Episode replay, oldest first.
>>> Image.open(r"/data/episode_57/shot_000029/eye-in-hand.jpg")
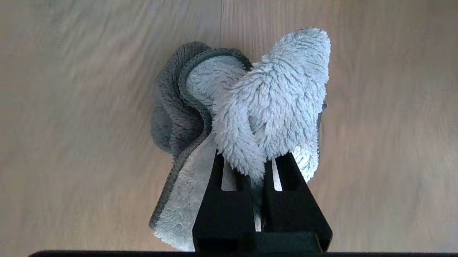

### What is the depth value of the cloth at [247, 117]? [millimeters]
96 millimeters.

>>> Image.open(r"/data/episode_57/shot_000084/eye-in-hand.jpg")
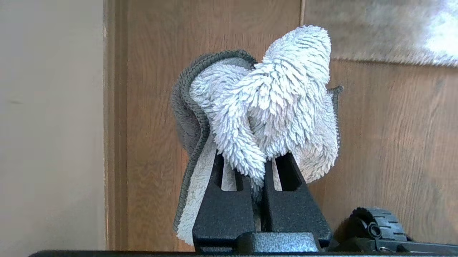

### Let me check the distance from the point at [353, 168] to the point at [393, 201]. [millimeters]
137 millimeters.

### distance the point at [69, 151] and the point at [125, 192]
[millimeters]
216 millimeters.

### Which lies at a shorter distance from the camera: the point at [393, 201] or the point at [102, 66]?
The point at [102, 66].

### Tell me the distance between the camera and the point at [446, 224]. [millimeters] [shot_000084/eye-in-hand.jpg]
586 millimeters.

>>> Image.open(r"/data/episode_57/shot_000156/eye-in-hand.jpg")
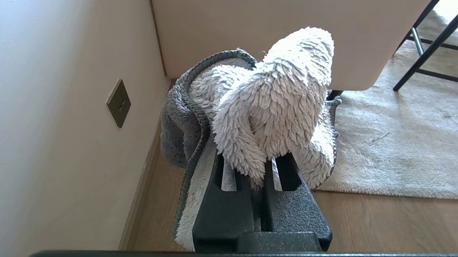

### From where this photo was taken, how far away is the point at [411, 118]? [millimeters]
1058 millimeters.

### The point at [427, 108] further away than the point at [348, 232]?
Yes.

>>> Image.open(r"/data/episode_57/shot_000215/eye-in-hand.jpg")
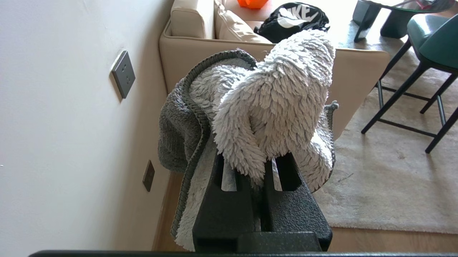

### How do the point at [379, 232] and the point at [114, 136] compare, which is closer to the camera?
The point at [114, 136].

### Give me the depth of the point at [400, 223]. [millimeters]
1099 millimeters.

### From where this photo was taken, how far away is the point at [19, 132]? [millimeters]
284 millimeters.

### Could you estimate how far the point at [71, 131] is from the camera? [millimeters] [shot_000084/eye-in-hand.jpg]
383 millimeters.

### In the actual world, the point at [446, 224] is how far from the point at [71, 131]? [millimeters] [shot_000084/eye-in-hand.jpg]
864 millimeters.

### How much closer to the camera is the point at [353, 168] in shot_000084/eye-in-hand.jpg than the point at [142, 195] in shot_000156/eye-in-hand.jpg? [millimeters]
152 millimeters.

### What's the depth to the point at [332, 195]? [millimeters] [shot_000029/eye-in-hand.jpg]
264 millimeters.

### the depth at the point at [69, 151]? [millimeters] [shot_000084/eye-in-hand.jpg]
381 millimeters.

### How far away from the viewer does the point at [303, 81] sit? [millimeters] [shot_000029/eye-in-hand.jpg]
97 millimeters.

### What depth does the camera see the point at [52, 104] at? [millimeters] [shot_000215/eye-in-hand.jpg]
332 millimeters.

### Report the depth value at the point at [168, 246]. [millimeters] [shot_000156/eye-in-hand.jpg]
677 millimeters.

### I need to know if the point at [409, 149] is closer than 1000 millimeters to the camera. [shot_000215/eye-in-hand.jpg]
No.

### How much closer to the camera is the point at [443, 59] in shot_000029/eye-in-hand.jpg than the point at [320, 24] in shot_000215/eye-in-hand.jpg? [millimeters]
1041 millimeters.

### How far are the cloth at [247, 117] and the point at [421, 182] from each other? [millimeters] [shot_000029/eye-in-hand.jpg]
303 millimeters.

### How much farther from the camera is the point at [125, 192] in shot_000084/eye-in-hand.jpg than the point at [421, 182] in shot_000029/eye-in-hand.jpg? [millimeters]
281 millimeters.

